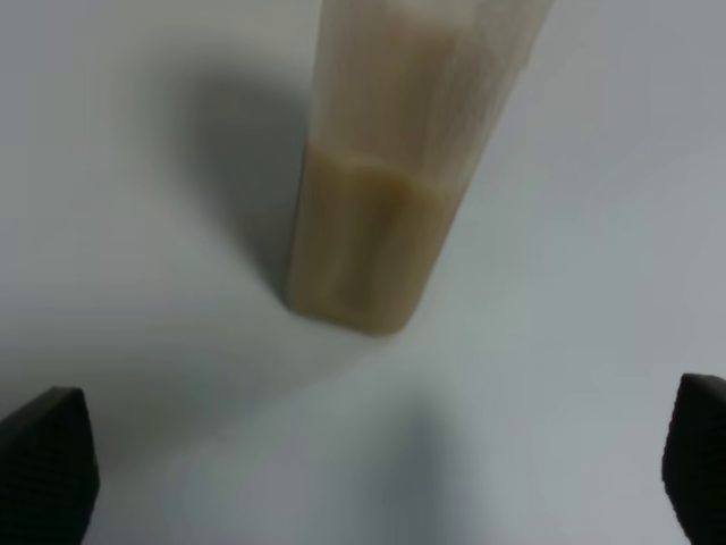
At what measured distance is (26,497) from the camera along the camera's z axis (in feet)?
0.316

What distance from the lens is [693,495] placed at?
11.4 centimetres

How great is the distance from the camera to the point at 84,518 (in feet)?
0.377

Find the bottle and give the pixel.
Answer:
(391, 148)

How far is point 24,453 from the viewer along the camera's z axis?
3.78 inches

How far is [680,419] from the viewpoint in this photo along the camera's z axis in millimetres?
119

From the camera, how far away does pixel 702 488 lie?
0.367 feet

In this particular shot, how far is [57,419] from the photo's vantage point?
0.348 ft
